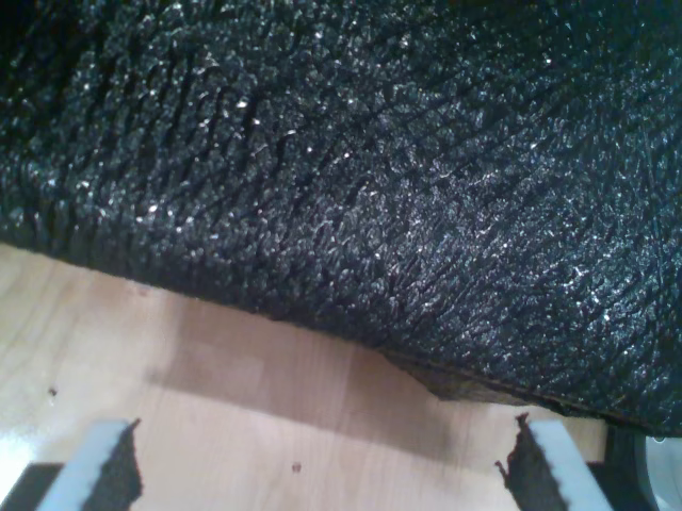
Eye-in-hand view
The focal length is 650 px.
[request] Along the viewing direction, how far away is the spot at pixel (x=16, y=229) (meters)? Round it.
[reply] roughly 0.21 meters
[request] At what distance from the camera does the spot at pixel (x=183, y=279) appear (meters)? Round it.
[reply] roughly 0.22 meters
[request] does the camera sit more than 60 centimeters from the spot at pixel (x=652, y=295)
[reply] no
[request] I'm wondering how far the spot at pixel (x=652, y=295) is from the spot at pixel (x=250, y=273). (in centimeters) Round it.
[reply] roughly 16 centimeters
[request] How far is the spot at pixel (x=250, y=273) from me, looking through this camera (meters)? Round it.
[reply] roughly 0.22 meters
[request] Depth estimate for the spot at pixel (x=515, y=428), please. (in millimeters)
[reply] roughly 343 millimeters
